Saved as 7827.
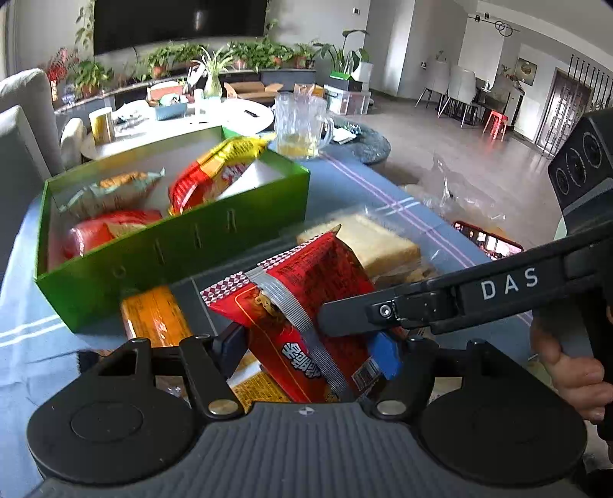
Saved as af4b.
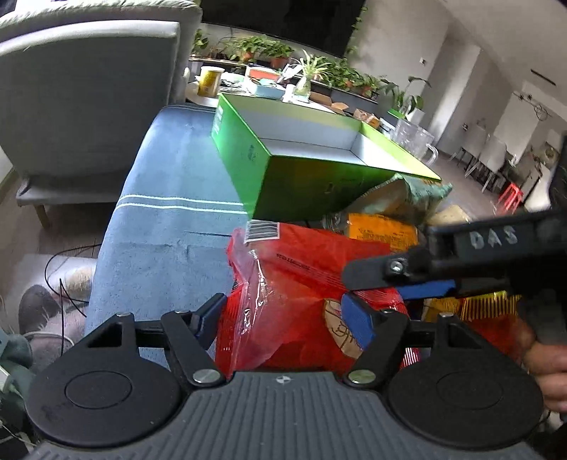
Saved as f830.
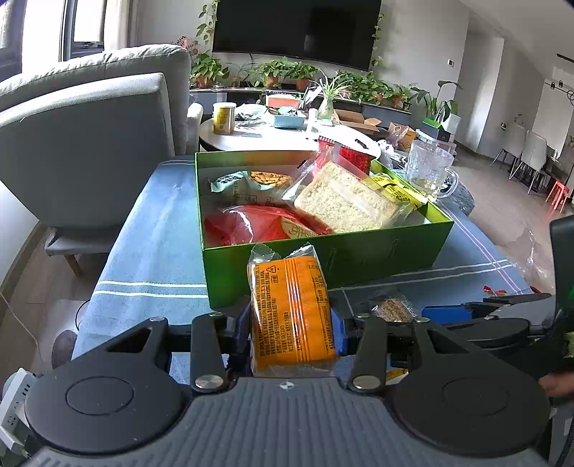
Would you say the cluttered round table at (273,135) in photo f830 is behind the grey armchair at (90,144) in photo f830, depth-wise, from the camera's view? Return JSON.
{"estimate": true}

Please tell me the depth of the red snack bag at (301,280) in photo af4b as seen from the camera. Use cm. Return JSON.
{"estimate_cm": 14}

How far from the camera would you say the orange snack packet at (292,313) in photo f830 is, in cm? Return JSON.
{"estimate_cm": 13}

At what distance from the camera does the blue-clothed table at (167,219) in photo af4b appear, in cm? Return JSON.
{"estimate_cm": 21}

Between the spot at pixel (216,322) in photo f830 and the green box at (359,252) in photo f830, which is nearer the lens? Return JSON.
{"estimate": "spot at pixel (216,322) in photo f830"}

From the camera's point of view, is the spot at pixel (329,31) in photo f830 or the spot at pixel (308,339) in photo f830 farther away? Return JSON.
{"estimate": "spot at pixel (329,31) in photo f830"}

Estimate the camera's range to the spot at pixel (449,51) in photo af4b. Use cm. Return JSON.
{"estimate_cm": 280}

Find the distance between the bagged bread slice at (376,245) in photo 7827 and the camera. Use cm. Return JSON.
{"estimate_cm": 23}

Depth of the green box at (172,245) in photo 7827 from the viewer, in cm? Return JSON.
{"estimate_cm": 22}

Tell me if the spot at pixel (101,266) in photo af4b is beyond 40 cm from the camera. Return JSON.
{"estimate": false}

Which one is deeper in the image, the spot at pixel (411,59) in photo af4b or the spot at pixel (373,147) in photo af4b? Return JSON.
{"estimate": "spot at pixel (411,59) in photo af4b"}

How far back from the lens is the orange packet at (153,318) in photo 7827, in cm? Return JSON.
{"estimate_cm": 18}

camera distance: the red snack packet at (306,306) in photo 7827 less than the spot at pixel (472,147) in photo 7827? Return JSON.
{"estimate": true}

